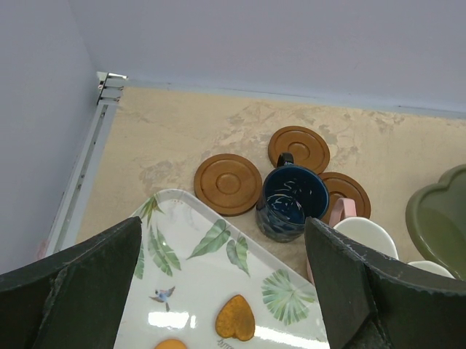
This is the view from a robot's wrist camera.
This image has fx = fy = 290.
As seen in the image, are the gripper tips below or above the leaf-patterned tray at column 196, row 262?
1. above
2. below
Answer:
1
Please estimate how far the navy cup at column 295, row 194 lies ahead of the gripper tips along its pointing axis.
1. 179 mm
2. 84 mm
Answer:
1
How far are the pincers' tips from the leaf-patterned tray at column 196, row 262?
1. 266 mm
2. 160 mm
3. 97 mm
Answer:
1
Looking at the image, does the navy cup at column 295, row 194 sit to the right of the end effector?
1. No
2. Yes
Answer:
2
